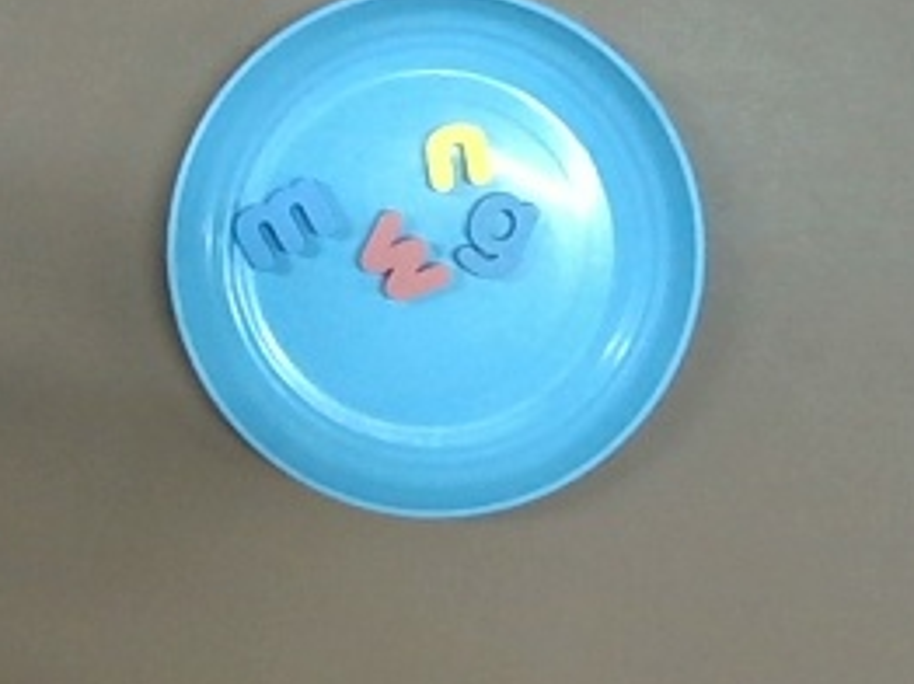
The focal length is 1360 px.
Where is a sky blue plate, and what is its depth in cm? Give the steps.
Location: (444, 322)
Endpoints: (169, 249), (702, 249)
Size in pixels = 702 - 169 = 533 px
Real size ≈ 19.7 cm
Depth = focal length × real size / size in pixels = 1360 × 19.7 / 533 = 50.3 cm
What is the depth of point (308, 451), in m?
0.511
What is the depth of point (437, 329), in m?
0.517
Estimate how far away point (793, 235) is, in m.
0.517
